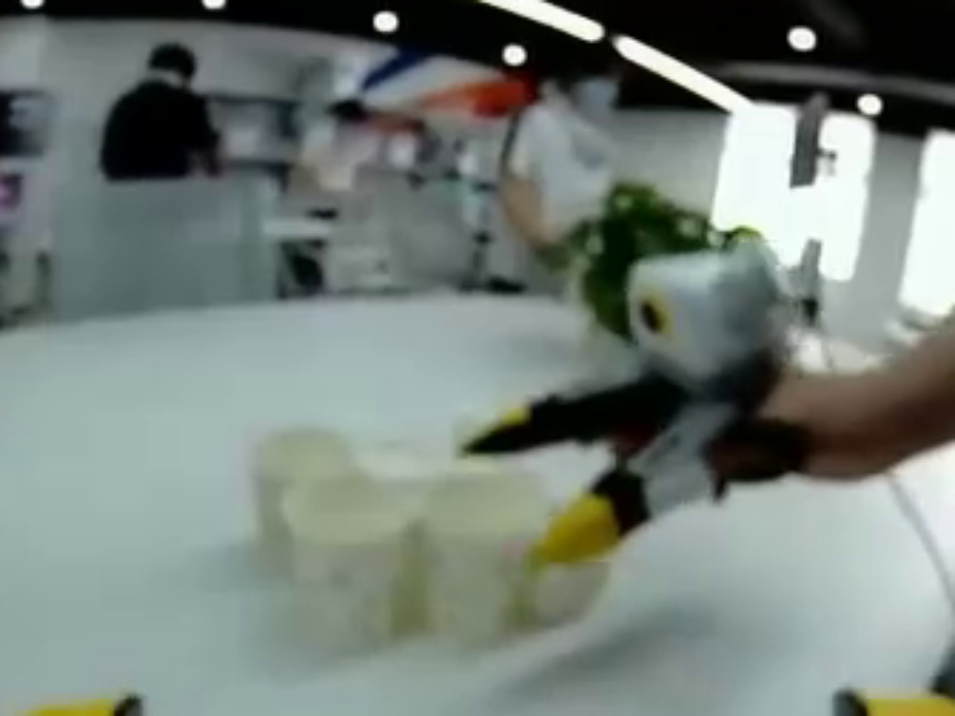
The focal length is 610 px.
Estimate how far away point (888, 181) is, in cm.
413.2
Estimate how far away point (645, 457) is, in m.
0.288
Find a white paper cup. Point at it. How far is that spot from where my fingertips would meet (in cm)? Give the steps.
Where the fingertips would meet: at (462, 676), depth: about 12.4 cm
White paper cup: at (349, 523), depth: about 30.9 cm
Forward = object depth - fingertip depth = 30.9 - 12.4 = 18.5 cm
Right of the fingertips: about -6.2 cm
Down from the fingertips: about -0.8 cm
Distance = sqrt(forward^2 + right^2 + down^2) = sqrt(18.5^2 + (-6.2)^2 + (-0.8)^2) = 19.5 cm
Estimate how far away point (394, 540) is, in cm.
30.3
